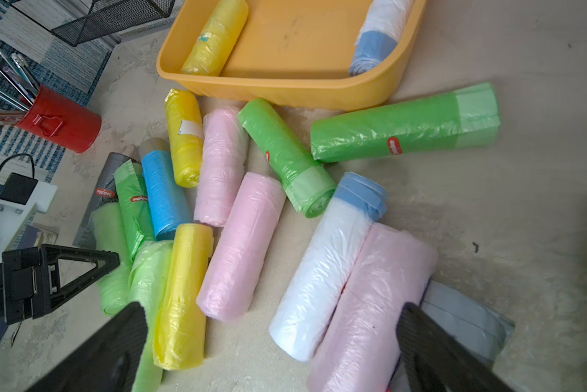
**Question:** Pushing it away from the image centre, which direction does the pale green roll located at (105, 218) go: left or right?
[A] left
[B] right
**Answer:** A

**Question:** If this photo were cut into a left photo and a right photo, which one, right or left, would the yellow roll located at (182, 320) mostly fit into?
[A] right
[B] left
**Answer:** B

